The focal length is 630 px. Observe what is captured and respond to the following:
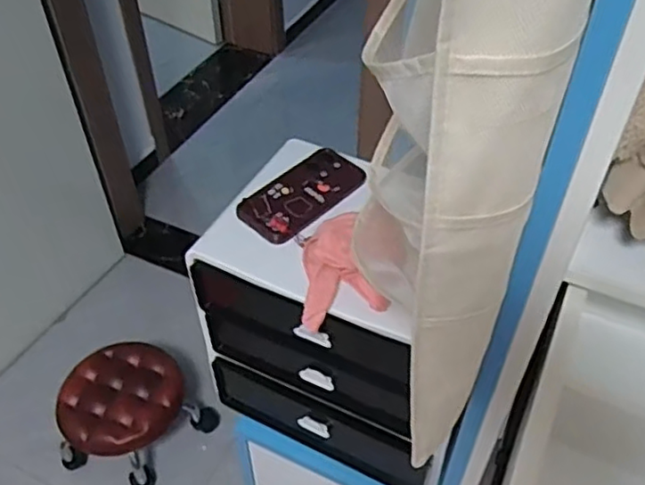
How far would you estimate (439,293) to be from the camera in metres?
0.426

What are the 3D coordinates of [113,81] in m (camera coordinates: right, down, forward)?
(-0.583, -0.449, 1.770)

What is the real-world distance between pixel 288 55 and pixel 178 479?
191.8 centimetres

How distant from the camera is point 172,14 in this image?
2.641 meters

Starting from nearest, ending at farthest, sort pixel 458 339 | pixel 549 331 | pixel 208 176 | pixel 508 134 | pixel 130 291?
pixel 508 134, pixel 458 339, pixel 549 331, pixel 130 291, pixel 208 176

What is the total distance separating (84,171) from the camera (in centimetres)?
163.7

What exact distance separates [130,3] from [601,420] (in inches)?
67.61

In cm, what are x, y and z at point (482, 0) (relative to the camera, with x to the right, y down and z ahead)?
(7.4, -11.2, 29.4)

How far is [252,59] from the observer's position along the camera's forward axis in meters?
2.799

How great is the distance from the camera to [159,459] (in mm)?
1435

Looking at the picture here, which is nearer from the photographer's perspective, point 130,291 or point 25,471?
point 25,471

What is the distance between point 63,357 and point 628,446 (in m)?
1.362

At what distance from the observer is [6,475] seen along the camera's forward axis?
142.4cm

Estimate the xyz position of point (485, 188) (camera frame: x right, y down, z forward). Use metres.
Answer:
(0.093, -0.031, 0.365)

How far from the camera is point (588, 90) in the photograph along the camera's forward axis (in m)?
0.357

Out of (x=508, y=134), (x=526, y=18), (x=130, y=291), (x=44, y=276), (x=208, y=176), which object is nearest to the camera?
(x=526, y=18)

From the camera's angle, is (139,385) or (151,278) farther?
(151,278)

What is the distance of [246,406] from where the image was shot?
0.911m

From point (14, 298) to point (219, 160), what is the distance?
1062 millimetres

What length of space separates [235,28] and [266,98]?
321 mm

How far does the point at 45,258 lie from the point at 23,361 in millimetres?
257

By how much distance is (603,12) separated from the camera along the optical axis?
32.8 centimetres

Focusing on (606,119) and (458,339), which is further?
(458,339)
